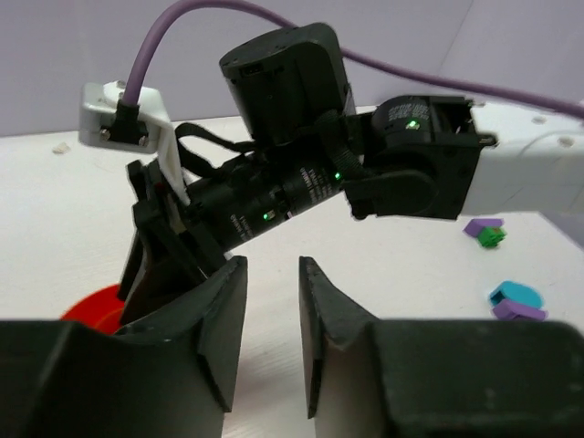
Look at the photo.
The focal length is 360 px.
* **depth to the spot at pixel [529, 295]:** 52.1 centimetres.
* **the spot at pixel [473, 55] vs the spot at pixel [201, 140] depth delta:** 16.1 centimetres.
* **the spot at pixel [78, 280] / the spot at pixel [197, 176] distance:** 29.5 centimetres.
